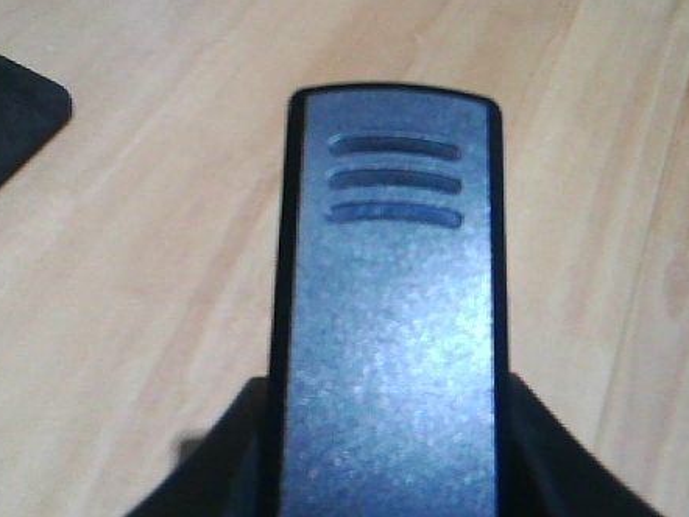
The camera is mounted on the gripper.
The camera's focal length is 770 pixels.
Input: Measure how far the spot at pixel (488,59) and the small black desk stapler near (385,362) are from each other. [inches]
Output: About 15 inches.
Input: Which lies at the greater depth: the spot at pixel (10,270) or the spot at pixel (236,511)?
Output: The spot at pixel (10,270) is the farther one.
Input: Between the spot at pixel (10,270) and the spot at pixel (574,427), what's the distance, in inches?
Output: My estimate is 9 inches.
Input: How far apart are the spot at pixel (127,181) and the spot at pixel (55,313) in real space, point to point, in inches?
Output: ~3 inches
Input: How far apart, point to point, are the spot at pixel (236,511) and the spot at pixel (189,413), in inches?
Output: I get 9 inches.
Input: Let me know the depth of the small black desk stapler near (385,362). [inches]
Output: About 4 inches.
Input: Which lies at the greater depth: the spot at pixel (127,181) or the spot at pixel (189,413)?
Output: The spot at pixel (127,181) is the farther one.
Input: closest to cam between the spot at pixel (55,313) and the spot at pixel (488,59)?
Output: The nearer one is the spot at pixel (55,313).
